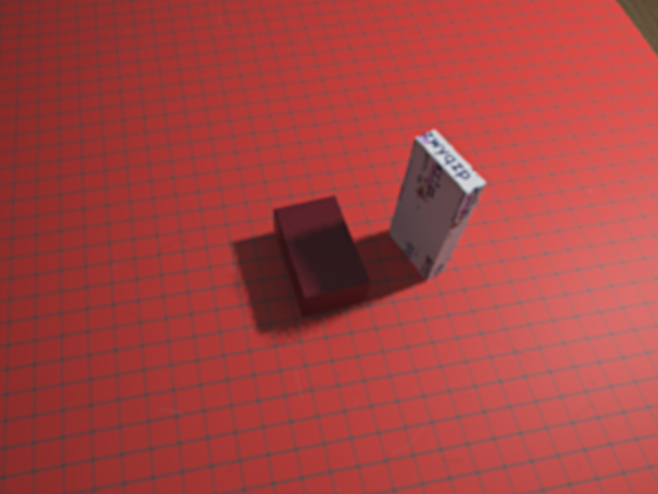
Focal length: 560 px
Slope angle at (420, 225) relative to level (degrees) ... 90°
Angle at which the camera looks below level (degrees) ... 56°
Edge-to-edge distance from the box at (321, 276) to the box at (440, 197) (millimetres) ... 38 mm
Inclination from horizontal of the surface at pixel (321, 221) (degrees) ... 0°
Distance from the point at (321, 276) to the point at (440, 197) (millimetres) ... 93 mm
